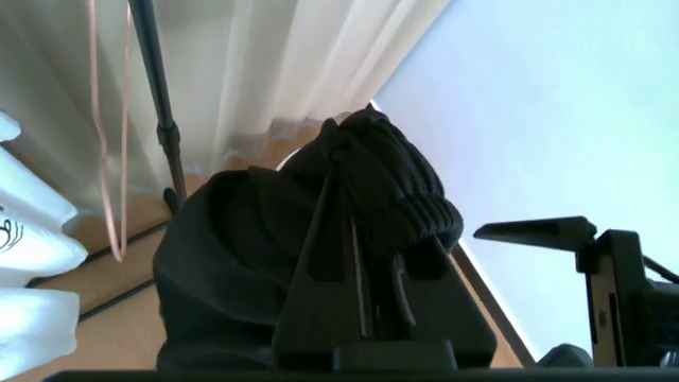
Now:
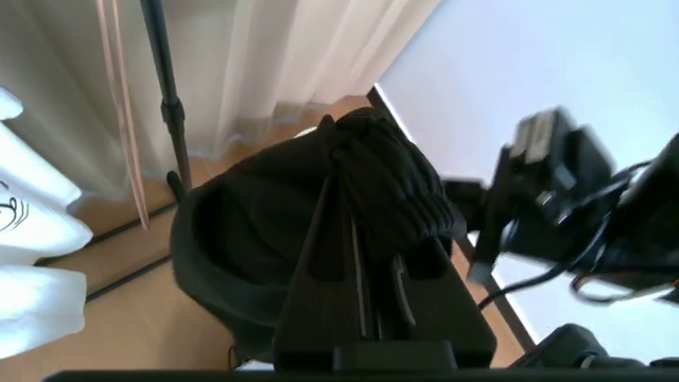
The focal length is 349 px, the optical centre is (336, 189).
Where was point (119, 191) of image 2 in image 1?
[115, 208]
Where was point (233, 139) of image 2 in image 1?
[230, 155]
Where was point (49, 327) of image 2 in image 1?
[40, 350]
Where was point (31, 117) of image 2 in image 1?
[28, 137]
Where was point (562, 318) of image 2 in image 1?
[562, 333]
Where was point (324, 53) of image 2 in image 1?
[319, 70]
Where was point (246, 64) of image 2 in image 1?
[243, 82]
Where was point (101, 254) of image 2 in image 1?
[96, 272]
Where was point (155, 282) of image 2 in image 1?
[150, 300]
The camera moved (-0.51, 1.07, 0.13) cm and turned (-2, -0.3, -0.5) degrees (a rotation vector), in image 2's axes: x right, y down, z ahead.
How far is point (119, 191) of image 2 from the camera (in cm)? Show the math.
Same point in image 1: (115, 208)
Lens distortion: small
Without the rotation = (115, 208) rotated by (2, 0.3, 0.5) degrees = (118, 194)
Disparity in y = 194 - 191 = 3 px, too small to triangulate
Depth by eye: about 113.0 cm
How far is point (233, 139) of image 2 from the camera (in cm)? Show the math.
Same point in image 1: (230, 155)
Lens distortion: small
Without the rotation = (230, 155) rotated by (2, 0.3, 0.5) degrees = (232, 142)
Disparity in y = 142 - 139 = 3 px, too small to triangulate
Depth by eye: about 138.2 cm
